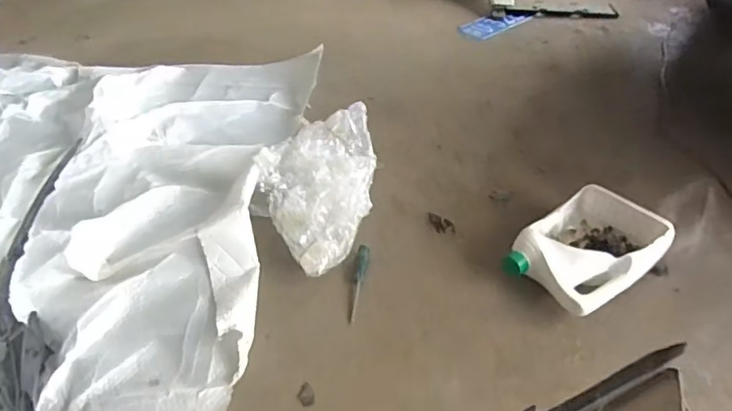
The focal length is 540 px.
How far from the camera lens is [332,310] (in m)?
1.05

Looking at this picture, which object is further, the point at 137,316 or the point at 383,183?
the point at 383,183

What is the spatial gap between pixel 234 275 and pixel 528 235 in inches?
23.77

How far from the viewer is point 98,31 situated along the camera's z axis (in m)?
2.26

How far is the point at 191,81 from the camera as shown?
177.7cm

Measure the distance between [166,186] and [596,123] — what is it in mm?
1260

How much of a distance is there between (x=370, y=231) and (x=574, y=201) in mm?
465

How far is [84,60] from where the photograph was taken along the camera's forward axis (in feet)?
6.47

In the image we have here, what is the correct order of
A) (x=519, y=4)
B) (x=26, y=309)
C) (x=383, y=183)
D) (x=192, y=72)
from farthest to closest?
1. (x=519, y=4)
2. (x=192, y=72)
3. (x=383, y=183)
4. (x=26, y=309)

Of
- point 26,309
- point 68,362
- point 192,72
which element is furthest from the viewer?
point 192,72

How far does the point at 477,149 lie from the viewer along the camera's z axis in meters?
1.51

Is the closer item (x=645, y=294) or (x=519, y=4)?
(x=645, y=294)

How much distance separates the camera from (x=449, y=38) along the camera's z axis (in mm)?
2159

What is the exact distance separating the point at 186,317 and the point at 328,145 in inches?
23.96

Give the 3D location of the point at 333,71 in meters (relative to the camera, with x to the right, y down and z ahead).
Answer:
(-0.119, -0.477, 1.943)

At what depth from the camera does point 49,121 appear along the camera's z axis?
61.19 inches

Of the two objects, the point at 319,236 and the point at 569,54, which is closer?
the point at 319,236

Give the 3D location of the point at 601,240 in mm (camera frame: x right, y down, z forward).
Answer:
(507, 77, 1205)

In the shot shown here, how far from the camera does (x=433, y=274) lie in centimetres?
111.6

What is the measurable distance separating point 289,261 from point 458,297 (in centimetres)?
35.3

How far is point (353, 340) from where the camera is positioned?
3.280ft

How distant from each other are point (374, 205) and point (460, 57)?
1.03m

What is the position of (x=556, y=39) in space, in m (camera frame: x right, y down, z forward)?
(0.712, -0.621, 2.113)
